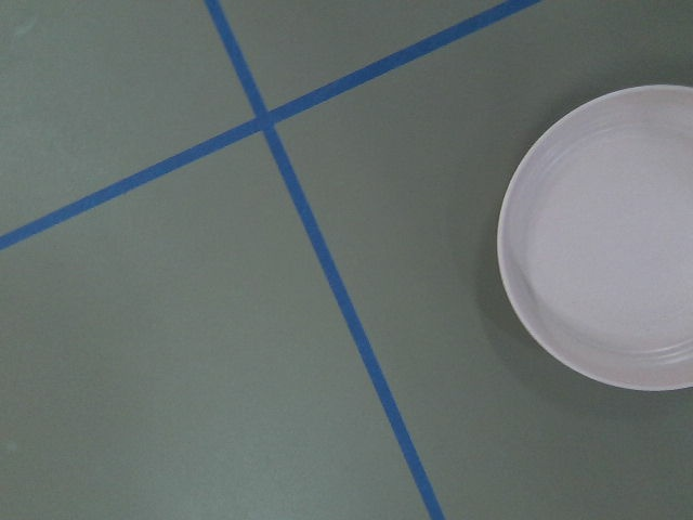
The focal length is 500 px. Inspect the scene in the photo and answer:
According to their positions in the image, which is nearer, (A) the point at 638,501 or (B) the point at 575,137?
(B) the point at 575,137

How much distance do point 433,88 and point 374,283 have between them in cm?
14.7

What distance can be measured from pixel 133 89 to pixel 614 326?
39.3cm

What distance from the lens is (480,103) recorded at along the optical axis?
35.7 cm

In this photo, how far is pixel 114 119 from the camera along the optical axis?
0.39 meters

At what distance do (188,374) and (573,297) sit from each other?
0.966ft

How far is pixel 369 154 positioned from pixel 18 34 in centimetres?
29.0

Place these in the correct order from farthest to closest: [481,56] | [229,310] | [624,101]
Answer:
1. [229,310]
2. [481,56]
3. [624,101]

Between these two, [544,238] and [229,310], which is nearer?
[544,238]

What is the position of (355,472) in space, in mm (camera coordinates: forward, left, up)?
(389, -7, -163)

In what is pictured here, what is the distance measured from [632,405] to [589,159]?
0.18m

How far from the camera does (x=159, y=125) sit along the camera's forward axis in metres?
0.38

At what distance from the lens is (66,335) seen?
1.327ft

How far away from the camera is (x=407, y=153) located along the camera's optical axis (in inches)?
14.36

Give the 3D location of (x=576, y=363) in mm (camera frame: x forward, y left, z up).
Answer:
(341, -156, -69)

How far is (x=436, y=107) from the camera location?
360mm

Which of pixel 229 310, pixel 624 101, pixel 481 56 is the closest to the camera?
pixel 624 101

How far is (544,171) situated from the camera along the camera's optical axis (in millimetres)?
345

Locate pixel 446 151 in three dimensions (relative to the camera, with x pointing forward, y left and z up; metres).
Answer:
(0.362, -0.072, 0.080)

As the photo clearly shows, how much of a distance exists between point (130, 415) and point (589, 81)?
42.7cm

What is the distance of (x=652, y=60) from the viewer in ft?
1.12

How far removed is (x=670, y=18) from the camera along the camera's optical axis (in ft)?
1.11
